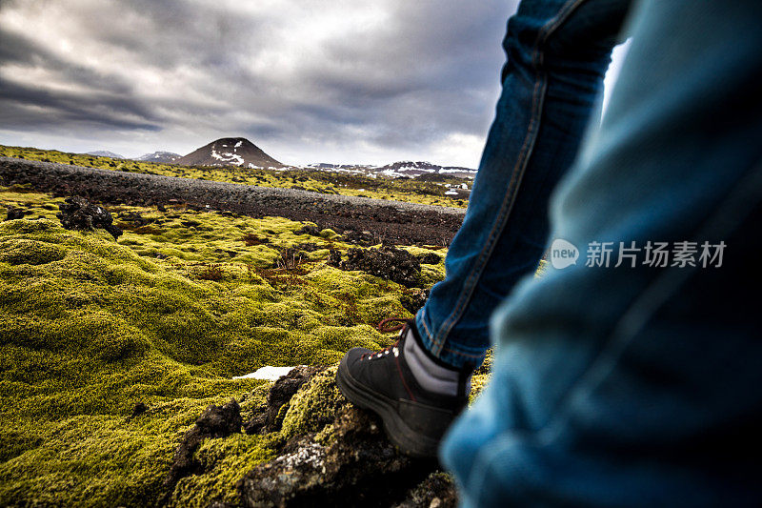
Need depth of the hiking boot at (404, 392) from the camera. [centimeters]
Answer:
I'd estimate 69.2 centimeters.
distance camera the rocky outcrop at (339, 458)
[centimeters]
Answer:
It's 68.7 centimeters away.
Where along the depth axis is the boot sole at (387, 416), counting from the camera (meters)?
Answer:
Roughly 0.717 meters from the viewpoint.
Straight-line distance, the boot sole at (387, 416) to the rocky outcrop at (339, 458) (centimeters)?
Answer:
Roughly 11.3 centimeters.
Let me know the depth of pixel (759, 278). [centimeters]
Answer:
Estimated at 25.5 centimeters.
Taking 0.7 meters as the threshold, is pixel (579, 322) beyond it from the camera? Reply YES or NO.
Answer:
NO
